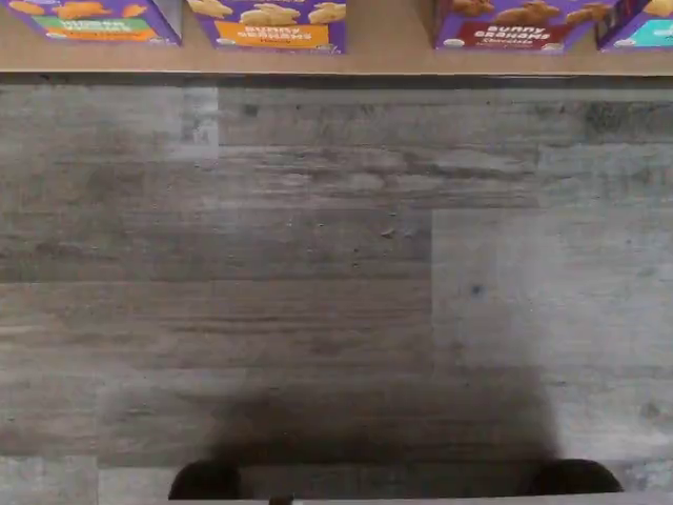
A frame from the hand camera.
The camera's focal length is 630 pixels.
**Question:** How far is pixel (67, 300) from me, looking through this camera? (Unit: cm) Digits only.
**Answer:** 73.4

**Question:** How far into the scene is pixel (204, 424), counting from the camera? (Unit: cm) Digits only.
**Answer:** 73.5

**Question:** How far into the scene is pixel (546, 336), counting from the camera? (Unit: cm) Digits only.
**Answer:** 74.1

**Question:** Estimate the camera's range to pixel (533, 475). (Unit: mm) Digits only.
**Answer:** 739

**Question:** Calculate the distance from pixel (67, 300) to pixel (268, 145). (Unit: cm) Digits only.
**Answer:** 29.2

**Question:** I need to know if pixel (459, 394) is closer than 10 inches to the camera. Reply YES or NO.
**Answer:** NO

